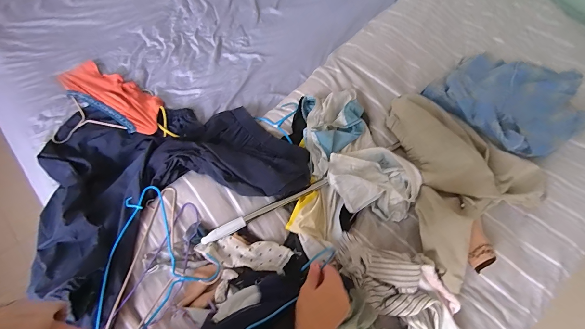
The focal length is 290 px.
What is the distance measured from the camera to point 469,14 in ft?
3.26

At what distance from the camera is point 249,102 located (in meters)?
0.93

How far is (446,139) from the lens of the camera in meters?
0.74

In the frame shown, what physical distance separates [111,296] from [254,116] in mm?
592

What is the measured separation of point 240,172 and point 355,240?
320 millimetres

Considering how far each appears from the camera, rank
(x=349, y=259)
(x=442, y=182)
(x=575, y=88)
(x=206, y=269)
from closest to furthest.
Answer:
(x=349, y=259) < (x=206, y=269) < (x=442, y=182) < (x=575, y=88)

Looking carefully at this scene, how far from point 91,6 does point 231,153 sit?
0.86 m

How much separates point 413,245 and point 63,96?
3.620ft

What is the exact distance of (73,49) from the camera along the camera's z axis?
961 mm

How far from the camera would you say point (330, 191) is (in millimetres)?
760

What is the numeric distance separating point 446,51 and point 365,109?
0.34m

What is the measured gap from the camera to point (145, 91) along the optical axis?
0.91 metres

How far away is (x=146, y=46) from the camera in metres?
0.99

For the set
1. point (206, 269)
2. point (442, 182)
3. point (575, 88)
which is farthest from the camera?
point (575, 88)

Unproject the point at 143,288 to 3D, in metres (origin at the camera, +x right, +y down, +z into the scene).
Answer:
(-0.341, 0.283, 0.639)

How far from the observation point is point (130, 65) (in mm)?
951

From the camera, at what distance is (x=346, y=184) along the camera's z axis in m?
0.73

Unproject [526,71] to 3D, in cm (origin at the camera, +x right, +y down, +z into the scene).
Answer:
(70.2, -28.1, 89.5)

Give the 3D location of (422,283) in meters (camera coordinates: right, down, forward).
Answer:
(0.290, 0.266, 0.651)

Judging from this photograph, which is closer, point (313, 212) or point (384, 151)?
point (313, 212)

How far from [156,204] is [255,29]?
28.69 inches

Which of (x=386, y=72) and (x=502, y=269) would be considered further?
(x=386, y=72)

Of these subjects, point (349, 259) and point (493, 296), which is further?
point (493, 296)
